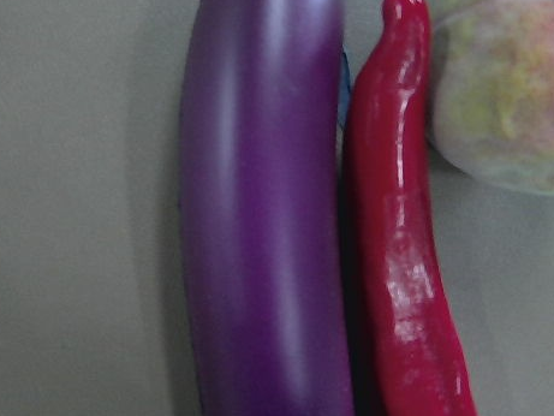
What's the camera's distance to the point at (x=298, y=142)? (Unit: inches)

5.2

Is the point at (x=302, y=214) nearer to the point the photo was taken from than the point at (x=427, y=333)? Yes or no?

yes

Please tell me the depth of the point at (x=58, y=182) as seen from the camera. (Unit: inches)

6.2

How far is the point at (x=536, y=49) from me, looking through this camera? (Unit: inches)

4.7

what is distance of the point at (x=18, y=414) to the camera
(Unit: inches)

6.0

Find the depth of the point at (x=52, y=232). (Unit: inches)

6.2

